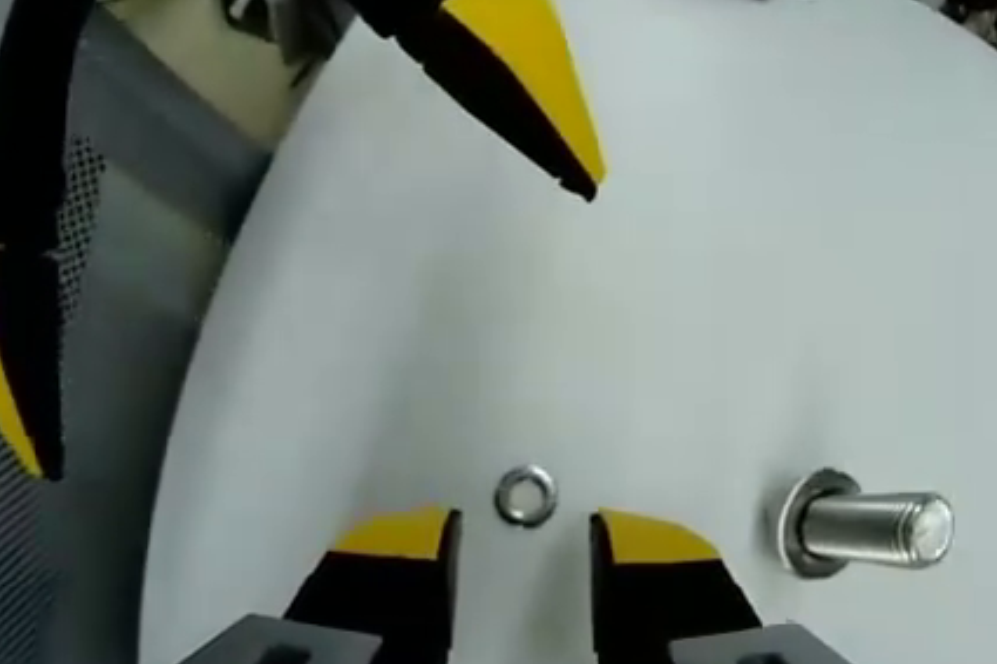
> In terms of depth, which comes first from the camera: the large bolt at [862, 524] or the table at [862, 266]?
the large bolt
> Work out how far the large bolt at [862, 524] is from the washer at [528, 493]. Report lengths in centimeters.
9.8 centimeters
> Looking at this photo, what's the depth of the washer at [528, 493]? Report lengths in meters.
0.145 meters
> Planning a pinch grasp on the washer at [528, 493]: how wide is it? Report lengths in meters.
0.019 meters
